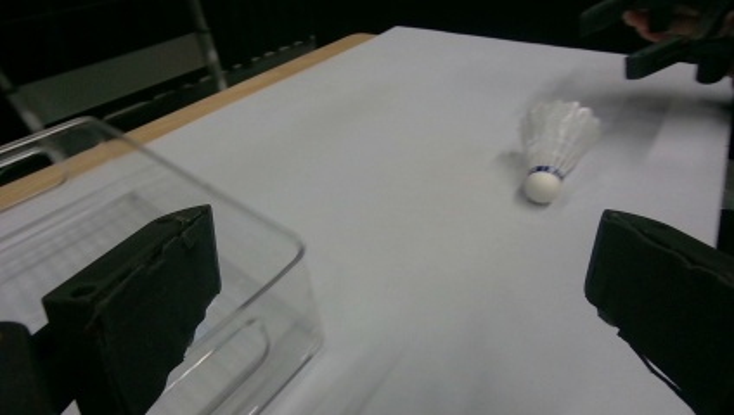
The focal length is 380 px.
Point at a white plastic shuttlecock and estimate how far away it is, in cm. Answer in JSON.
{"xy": [560, 125], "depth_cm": 29.8}
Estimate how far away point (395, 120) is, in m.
0.42
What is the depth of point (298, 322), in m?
0.18
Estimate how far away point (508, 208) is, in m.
0.30
